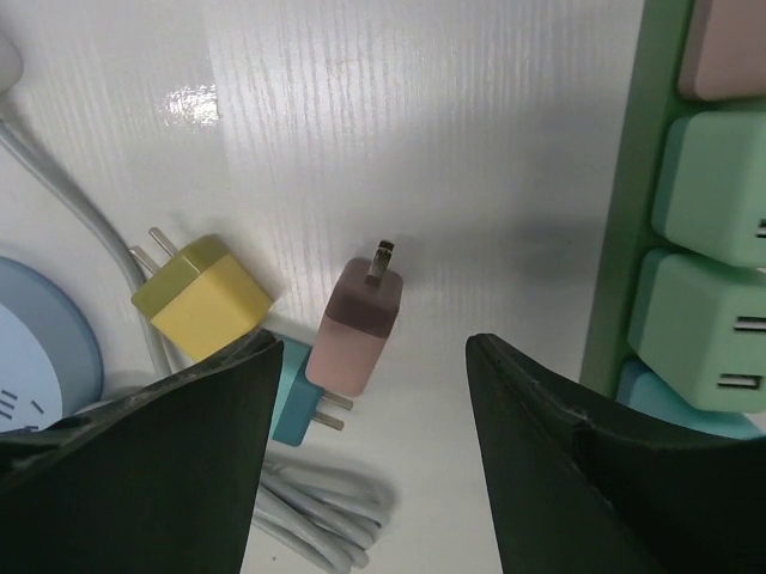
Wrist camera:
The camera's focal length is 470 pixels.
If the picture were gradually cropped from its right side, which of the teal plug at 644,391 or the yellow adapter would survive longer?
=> the yellow adapter
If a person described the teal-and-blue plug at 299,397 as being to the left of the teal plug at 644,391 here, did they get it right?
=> yes
